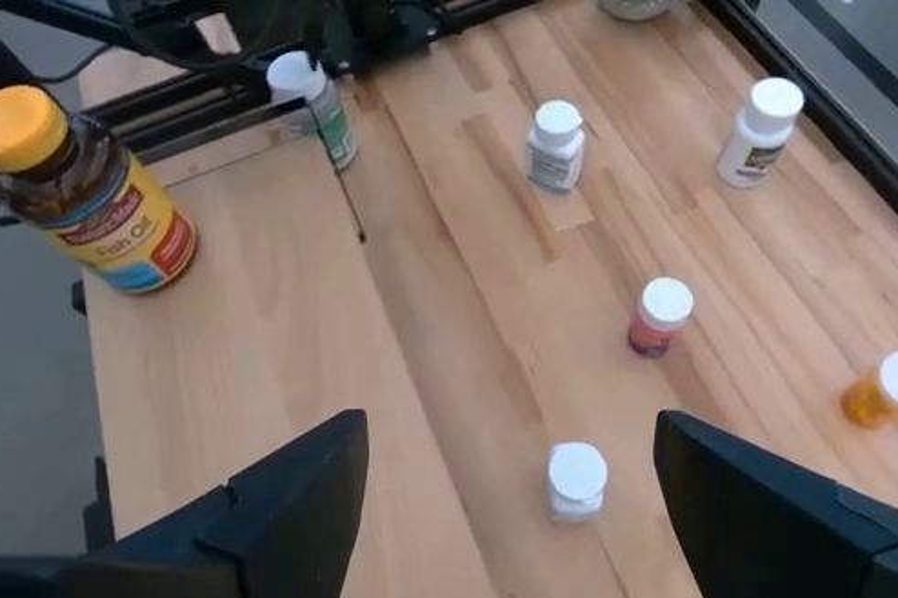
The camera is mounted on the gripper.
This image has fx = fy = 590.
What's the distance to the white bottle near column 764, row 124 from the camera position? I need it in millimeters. 506
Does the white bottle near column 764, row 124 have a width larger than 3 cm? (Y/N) Y
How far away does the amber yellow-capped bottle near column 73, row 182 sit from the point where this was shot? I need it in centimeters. 32.2
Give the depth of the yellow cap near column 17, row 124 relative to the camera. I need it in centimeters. 30.1
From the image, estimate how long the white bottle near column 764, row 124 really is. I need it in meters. 0.099
